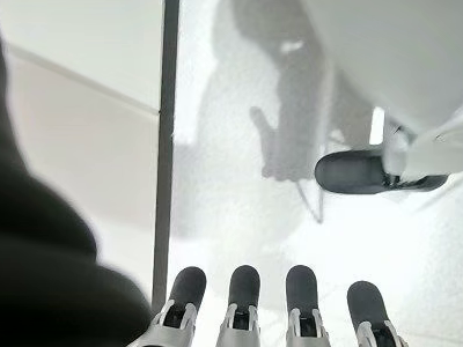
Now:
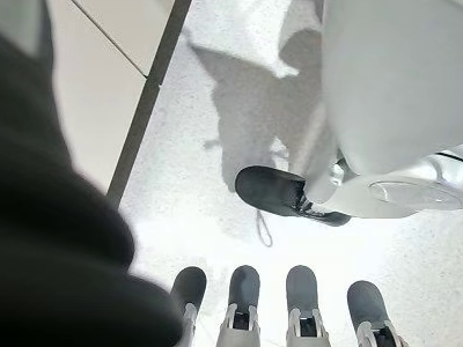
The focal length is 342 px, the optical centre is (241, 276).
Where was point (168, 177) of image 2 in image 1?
[203, 193]
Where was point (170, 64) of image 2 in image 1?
[178, 92]
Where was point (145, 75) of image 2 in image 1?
[156, 110]
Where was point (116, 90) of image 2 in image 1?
[137, 136]
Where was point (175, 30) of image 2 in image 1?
[173, 62]
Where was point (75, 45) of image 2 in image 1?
[93, 113]
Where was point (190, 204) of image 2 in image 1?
[229, 211]
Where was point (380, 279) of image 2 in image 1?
[436, 231]
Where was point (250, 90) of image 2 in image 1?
[255, 89]
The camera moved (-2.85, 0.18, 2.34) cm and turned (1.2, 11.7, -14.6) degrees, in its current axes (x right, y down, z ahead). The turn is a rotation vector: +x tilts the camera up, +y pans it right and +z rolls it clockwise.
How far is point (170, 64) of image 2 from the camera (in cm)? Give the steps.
Same point in image 1: (178, 92)
Lens distortion: small
Corrected for the turn = (178, 92) rotated by (-1.2, -11.7, 14.6) degrees = (155, 74)
Parallax in x = 155 - 170 = -15 px
Pixels from centre = 155 - 241 = -86 px
Depth = (focal length * move right - pixels from centre * move ahead) / parallax = (342 * (-2.85) - (-86) * 2.34) / (-15) = (-974.7 - (-201.24)) / (-15) = -773.46 / (-15) = 51.6 cm
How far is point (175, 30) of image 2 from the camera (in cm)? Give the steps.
Same point in image 1: (173, 62)
Lens distortion: small
Corrected for the turn = (173, 62) rotated by (-1.2, -11.7, 14.6) degrees = (158, 43)
Parallax in x = 158 - 175 = -17 px
Pixels from centre = 158 - 241 = -83 px
Depth = (focal length * move right - pixels from centre * move ahead) / parallax = (342 * (-2.85) - (-83) * 2.34) / (-17) = (-974.7 - (-194.22)) / (-17) = -780.48 / (-17) = 45.9 cm
